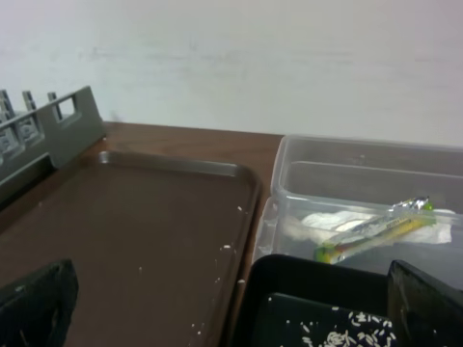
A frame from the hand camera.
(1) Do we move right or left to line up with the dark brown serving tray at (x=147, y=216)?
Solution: Left
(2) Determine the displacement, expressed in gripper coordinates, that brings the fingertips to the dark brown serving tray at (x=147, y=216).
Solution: 10.1 cm to the left / 14.2 cm down / 26.1 cm forward
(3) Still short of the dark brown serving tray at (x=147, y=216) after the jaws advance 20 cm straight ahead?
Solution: Yep
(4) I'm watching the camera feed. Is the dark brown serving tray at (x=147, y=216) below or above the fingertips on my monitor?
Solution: Above
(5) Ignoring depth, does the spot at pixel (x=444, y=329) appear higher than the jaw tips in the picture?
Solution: Nope
